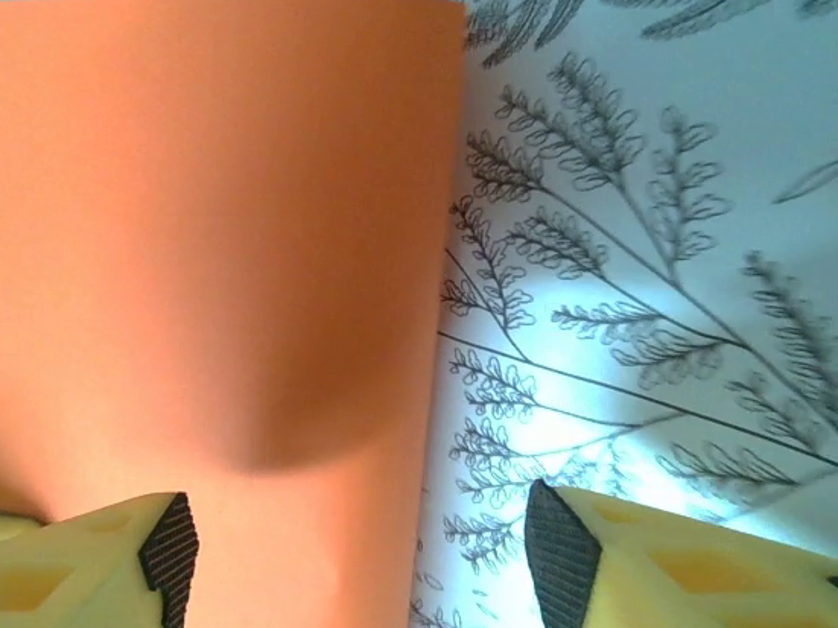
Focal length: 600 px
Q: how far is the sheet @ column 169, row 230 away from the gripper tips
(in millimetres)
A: 54 millimeters
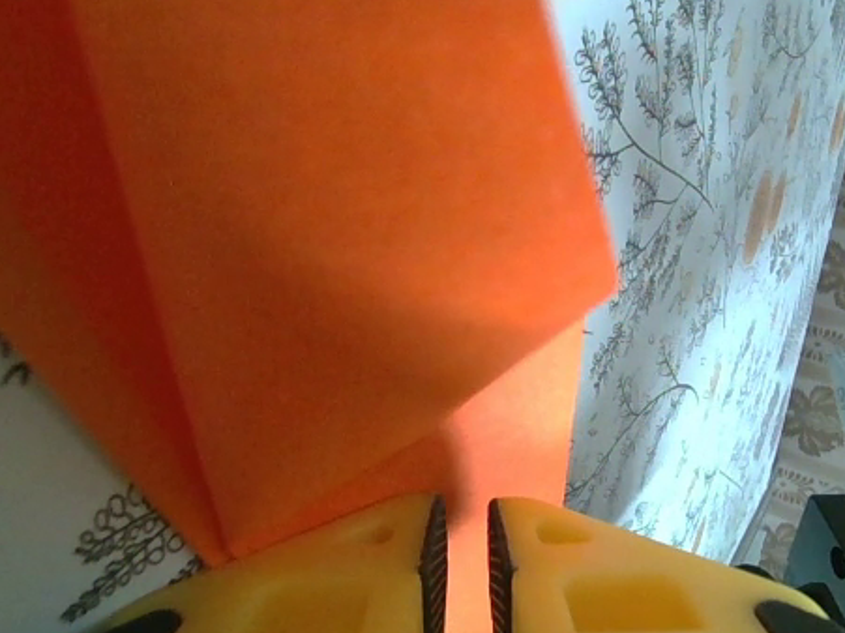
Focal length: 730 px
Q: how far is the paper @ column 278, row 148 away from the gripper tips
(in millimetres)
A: 56 millimeters
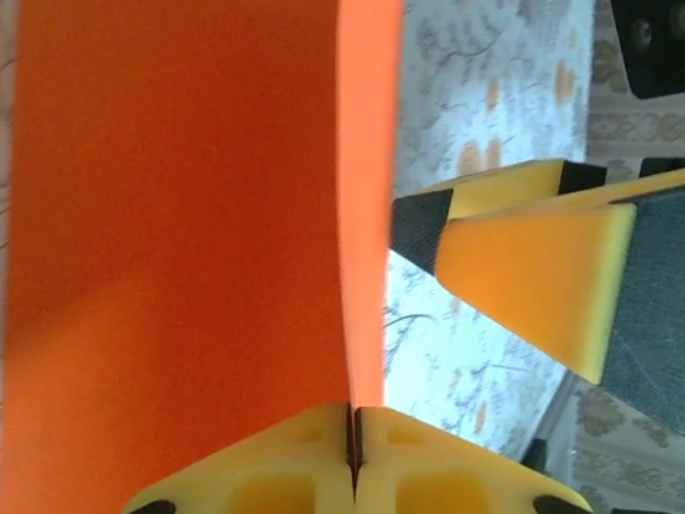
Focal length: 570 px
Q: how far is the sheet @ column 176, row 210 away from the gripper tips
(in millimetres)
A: 68 millimeters
